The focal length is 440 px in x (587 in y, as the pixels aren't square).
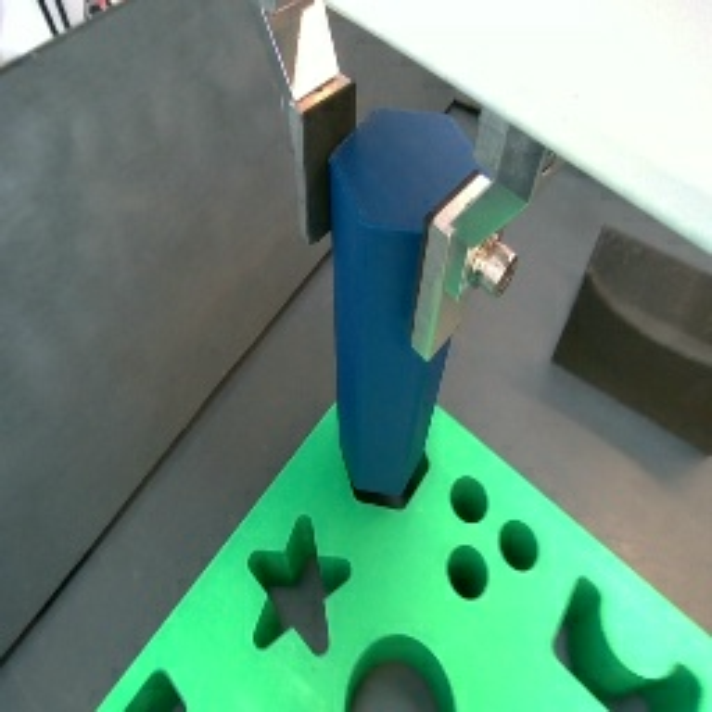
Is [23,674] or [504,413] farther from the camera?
[504,413]

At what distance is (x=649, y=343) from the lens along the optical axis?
0.972 feet

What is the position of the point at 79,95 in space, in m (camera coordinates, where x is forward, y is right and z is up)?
(0.297, -0.185, 0.136)

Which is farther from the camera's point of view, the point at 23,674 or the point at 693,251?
the point at 693,251

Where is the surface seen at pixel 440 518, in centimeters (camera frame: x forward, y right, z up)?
(24.7, 5.3, -6.8)

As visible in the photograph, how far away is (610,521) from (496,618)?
12.7cm

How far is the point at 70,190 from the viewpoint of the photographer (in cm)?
29.2

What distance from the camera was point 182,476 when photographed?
12.54 inches

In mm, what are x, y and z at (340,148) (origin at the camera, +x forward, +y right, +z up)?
(145, -2, 53)

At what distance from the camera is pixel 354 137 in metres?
0.149

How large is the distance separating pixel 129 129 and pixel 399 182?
0.262m

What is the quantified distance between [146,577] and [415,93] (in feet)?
1.472

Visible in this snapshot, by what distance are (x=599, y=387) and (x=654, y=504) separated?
2.92 inches

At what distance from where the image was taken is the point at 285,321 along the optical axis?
1.263 feet

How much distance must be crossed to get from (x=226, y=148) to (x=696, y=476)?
15.81 inches

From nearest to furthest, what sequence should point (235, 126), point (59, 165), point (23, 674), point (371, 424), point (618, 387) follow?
point (371, 424) < point (23, 674) < point (59, 165) < point (618, 387) < point (235, 126)

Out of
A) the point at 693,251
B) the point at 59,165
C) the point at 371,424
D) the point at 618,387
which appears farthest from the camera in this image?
the point at 693,251

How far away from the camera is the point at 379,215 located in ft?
0.432

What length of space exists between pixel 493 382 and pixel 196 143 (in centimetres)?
27.7

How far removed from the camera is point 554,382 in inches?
13.69

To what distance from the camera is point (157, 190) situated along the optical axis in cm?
32.4

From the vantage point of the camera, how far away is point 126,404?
1.006 feet

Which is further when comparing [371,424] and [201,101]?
[201,101]
